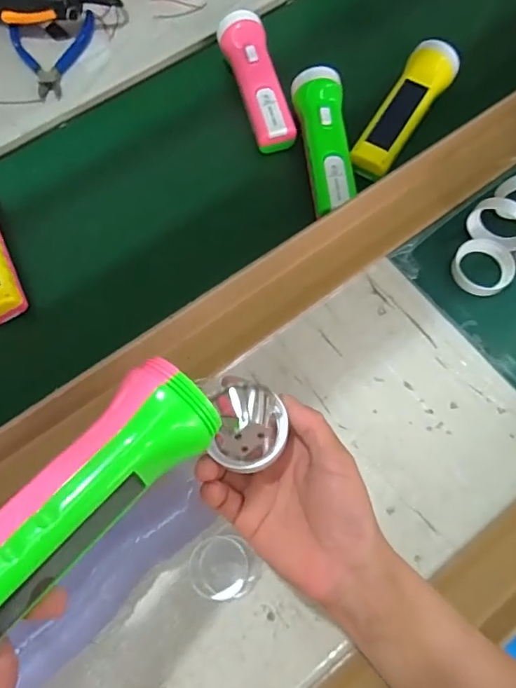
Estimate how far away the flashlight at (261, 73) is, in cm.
55.9
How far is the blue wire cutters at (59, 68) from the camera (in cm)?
59.9
